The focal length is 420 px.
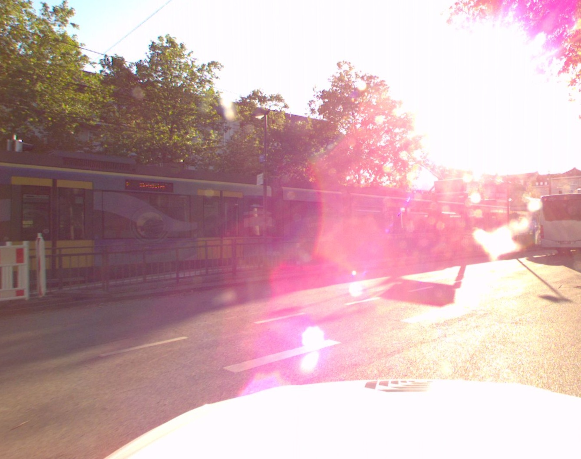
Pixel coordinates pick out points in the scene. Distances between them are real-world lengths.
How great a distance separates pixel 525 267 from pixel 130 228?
12.5 m

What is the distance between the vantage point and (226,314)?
7.69 metres

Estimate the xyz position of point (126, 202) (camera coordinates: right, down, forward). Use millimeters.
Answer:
(-4107, -727, 12554)

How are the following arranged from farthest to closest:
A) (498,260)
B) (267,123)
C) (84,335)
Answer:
(498,260) > (267,123) > (84,335)

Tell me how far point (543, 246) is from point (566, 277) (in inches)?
372

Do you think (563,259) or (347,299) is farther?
(563,259)

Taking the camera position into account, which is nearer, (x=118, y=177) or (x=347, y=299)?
(x=347, y=299)

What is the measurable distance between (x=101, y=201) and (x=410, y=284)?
811 cm

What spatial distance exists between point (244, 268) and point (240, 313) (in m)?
5.73

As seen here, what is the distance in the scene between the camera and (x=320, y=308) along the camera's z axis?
7.85m

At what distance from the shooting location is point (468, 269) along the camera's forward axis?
516 inches

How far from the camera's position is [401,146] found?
3981 centimetres

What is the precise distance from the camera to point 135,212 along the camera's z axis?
12.7 meters

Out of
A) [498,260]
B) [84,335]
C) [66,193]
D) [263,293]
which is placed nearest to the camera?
[84,335]

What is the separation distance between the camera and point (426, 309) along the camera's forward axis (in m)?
7.12

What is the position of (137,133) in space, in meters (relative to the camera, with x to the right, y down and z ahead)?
(-9.29, -6.10, 30.15)

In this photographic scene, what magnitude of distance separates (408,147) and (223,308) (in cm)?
3270

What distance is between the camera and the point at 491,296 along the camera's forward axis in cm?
811

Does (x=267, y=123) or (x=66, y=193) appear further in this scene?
(x=66, y=193)

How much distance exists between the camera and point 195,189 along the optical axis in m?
13.7

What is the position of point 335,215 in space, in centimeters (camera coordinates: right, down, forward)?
(193, -57, 1710)

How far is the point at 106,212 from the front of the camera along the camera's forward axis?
12274mm

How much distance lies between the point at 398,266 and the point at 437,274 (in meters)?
2.46
